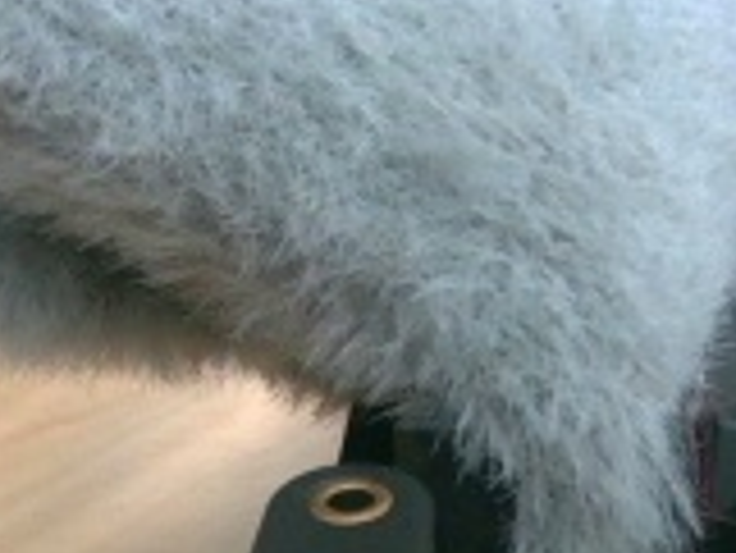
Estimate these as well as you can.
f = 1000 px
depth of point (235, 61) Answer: 0.092 m
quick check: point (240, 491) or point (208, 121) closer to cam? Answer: Point (208, 121)
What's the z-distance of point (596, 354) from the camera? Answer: 0.083 m
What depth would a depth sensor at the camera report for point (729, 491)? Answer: 0.078 m
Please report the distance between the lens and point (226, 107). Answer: 0.091 m
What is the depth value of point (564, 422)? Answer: 0.081 m
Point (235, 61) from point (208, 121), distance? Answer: 0.006 m
